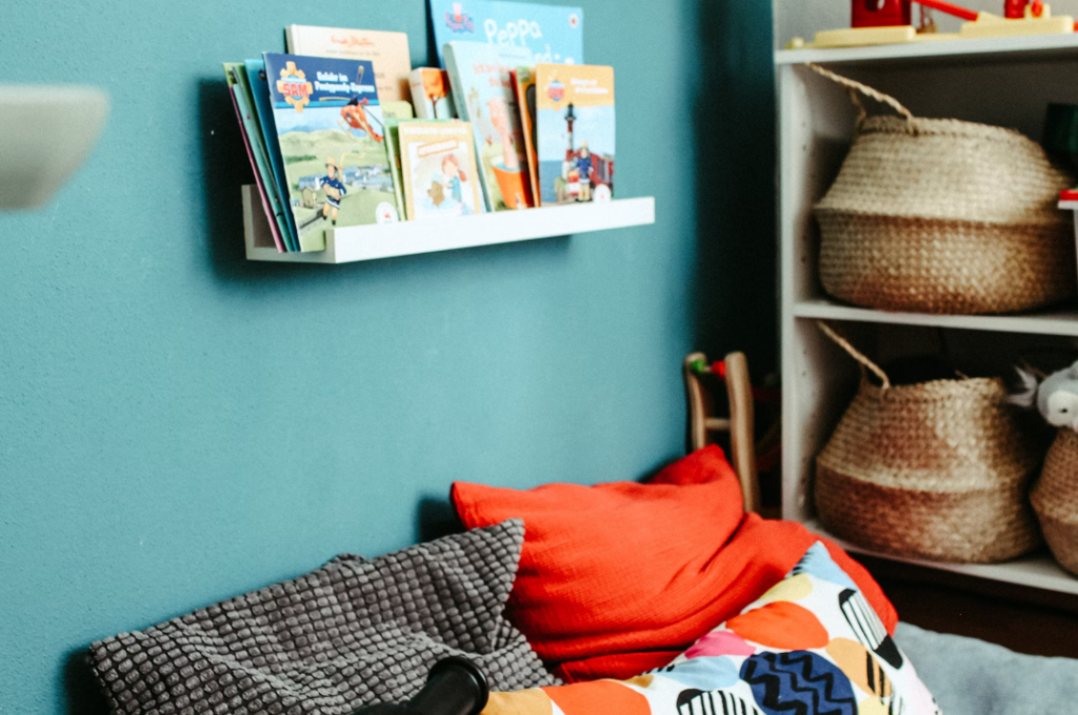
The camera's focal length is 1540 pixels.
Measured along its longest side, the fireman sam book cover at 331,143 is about 17 centimetres.
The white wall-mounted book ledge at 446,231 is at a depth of 160 centimetres.
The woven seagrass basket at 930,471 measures 28 centimetres across.
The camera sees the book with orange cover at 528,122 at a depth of 177 centimetres.
